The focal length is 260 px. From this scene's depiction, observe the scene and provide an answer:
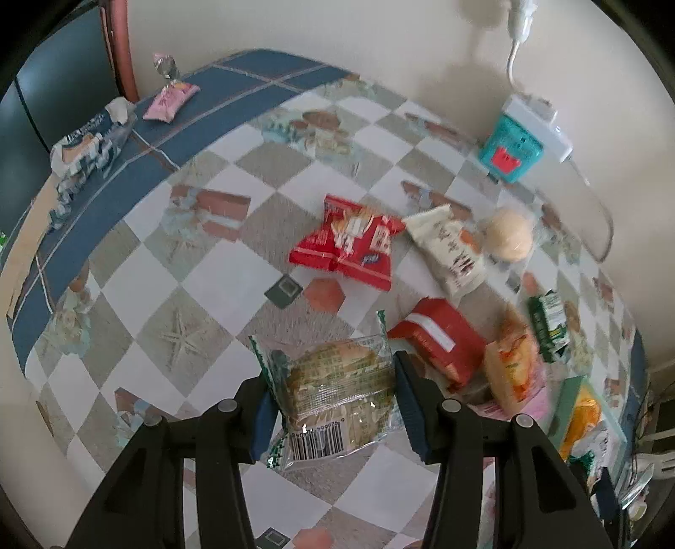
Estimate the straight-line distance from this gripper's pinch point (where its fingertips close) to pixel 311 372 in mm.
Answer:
38

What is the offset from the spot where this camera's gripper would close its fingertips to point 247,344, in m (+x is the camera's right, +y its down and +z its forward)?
(-0.064, 0.005, 0.047)

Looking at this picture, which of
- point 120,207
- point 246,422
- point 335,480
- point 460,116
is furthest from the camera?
point 460,116

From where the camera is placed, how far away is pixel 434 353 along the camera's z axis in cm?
17.4

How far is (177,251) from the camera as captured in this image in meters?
0.193

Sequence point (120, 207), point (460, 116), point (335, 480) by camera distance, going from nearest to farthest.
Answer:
point (335, 480) → point (120, 207) → point (460, 116)

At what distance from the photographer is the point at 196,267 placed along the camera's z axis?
19.1 centimetres

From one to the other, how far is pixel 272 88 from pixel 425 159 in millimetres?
259

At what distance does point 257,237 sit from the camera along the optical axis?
8.26 inches

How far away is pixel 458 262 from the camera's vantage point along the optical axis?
0.212 m

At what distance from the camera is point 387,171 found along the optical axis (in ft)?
0.869

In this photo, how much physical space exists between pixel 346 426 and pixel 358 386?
17 mm

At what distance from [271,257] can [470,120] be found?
399mm

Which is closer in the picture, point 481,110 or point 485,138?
point 481,110

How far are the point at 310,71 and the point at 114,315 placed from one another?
480 mm

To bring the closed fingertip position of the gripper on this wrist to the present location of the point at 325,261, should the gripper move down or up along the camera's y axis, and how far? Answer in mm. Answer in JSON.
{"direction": "up", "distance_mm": 55}

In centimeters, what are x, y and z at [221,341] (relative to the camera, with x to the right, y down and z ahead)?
(-8.4, 3.7, 17.5)

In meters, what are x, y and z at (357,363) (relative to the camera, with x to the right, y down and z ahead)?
(0.008, 0.029, 0.099)

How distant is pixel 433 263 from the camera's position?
0.721 feet

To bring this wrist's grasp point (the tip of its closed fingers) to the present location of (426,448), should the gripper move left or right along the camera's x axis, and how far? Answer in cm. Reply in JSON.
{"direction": "right", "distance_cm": 2.7}

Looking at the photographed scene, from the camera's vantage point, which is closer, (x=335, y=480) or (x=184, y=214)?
(x=335, y=480)

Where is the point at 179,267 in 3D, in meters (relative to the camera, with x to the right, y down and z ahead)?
(-0.132, -0.019, 0.188)

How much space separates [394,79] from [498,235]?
341 mm

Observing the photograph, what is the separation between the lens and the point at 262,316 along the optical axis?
0.187 metres

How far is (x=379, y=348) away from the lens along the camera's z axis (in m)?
0.105

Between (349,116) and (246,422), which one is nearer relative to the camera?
(246,422)

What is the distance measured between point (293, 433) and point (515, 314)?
21.2 cm
